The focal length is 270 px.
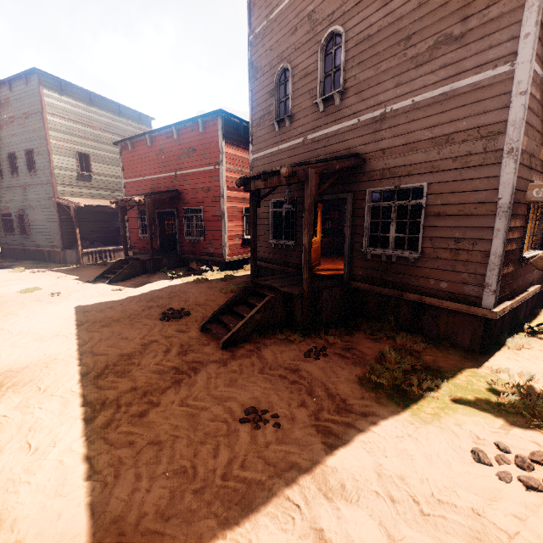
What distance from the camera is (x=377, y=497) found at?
263 cm

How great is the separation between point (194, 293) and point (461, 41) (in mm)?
8825

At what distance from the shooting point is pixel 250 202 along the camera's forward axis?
7492 mm

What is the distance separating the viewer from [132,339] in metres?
6.14

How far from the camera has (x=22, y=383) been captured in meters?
4.49

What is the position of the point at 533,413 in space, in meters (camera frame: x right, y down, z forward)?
(3.44, 1.87, 3.57)

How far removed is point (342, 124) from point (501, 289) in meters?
5.19

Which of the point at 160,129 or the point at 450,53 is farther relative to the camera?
the point at 160,129

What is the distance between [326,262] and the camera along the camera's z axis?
422 inches

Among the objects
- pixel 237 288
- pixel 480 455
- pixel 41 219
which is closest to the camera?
pixel 480 455

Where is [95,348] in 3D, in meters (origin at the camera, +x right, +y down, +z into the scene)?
(-3.73, 1.63, 5.75)

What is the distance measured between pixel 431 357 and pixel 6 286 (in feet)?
50.5

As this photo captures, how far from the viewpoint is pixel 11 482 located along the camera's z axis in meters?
2.80

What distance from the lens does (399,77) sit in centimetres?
574

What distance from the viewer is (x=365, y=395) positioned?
4.14 m

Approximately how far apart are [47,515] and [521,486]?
4.54 meters

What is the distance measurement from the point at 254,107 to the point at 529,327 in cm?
1038

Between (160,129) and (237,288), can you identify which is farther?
(160,129)

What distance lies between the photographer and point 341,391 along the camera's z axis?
4.23 metres

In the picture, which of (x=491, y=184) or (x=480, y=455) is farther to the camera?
(x=491, y=184)

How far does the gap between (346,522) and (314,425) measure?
1.16 m

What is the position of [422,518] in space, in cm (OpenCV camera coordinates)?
(135, 222, 243)

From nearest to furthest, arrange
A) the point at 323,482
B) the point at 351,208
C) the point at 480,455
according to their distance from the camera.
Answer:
the point at 323,482, the point at 480,455, the point at 351,208
